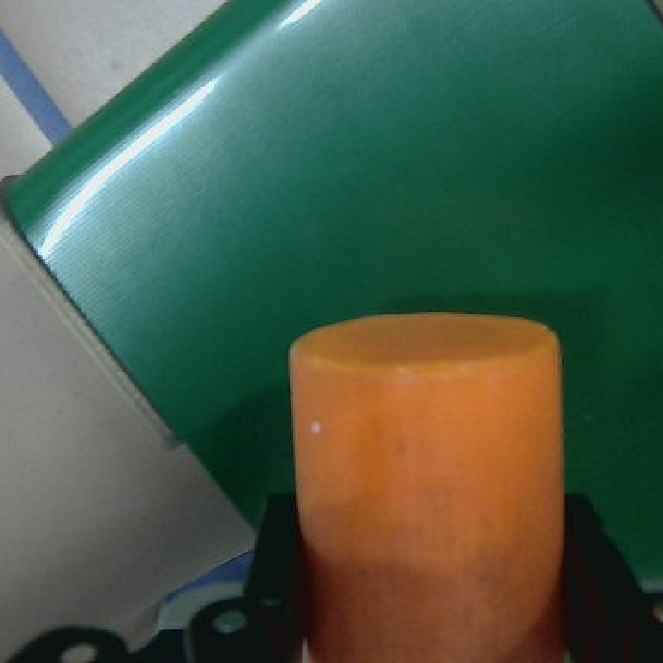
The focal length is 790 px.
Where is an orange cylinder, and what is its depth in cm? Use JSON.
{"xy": [429, 432], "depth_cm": 12.2}
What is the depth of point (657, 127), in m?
0.17
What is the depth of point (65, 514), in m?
0.30
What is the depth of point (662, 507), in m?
0.19
